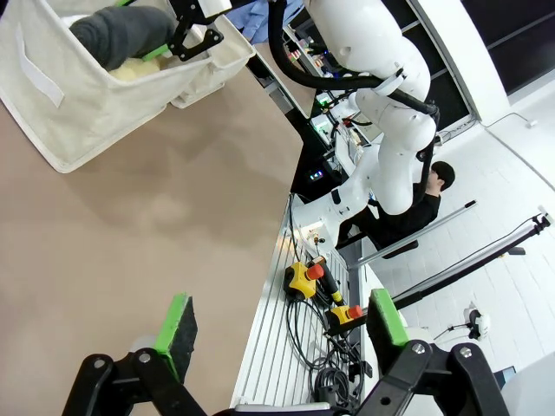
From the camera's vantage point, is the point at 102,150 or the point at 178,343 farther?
the point at 102,150

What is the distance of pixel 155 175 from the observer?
43.2 centimetres

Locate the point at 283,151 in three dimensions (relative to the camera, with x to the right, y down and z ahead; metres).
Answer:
(0.019, -0.182, 0.903)

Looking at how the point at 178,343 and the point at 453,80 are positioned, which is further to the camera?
the point at 453,80

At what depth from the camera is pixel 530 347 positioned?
1.381 m

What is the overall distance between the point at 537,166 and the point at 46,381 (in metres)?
3.564

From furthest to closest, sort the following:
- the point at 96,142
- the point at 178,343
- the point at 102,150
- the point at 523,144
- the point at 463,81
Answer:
1. the point at 463,81
2. the point at 523,144
3. the point at 102,150
4. the point at 96,142
5. the point at 178,343

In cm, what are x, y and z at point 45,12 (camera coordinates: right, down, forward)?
(-22.3, -19.4, 19.6)

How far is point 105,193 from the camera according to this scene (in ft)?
1.123

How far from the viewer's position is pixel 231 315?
42.4 centimetres

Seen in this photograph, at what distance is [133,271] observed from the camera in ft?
1.077

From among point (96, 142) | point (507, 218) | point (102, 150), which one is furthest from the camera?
point (507, 218)

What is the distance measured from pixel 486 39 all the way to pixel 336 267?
13.004ft

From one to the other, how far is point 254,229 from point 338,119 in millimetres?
1697

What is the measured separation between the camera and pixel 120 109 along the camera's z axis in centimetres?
29.4

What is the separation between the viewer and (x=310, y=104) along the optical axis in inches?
89.53

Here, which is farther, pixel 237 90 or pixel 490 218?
pixel 490 218

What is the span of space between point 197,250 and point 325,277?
62.5cm

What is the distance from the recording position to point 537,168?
2319 mm

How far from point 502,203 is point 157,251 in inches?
119.68

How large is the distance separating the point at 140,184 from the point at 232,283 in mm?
197

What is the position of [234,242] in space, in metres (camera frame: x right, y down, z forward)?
(-0.069, 0.047, 0.513)

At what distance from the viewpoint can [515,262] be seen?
1910 millimetres
